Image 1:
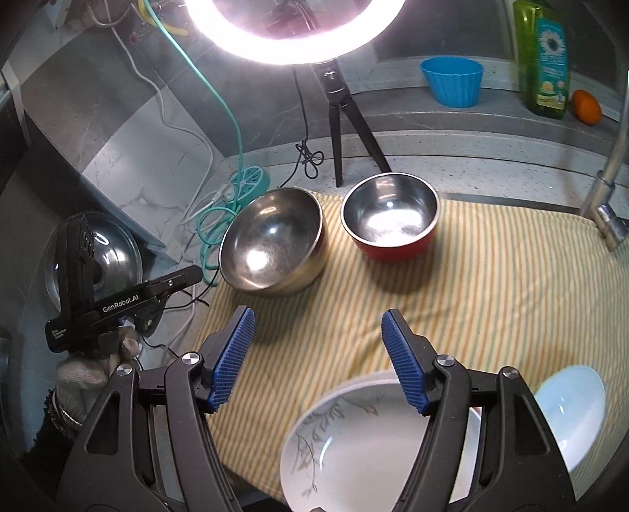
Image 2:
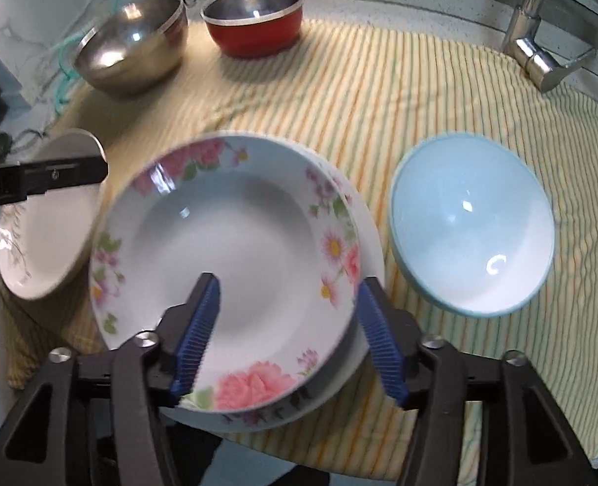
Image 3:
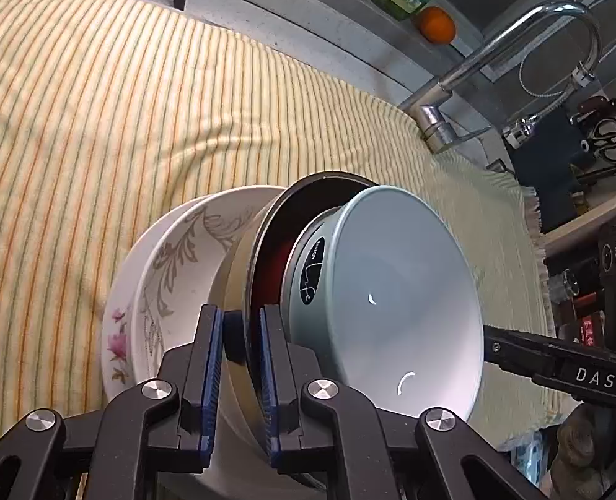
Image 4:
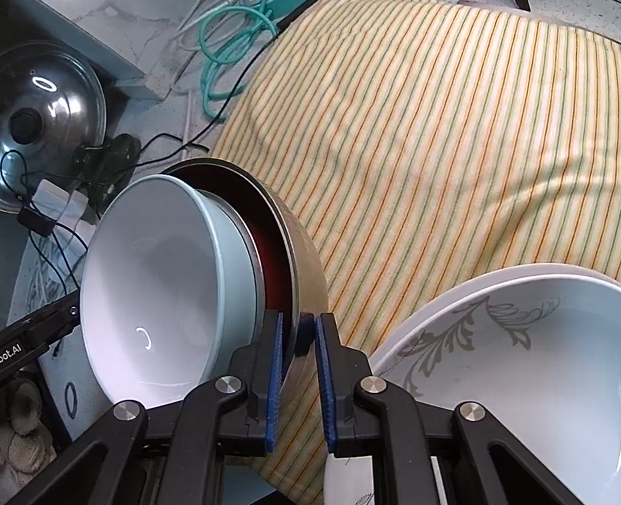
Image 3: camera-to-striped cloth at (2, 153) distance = 17 centimetres
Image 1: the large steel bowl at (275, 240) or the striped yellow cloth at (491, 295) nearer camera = the striped yellow cloth
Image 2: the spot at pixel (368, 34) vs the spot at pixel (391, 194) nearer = the spot at pixel (391, 194)
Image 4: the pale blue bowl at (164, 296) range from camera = 16 centimetres
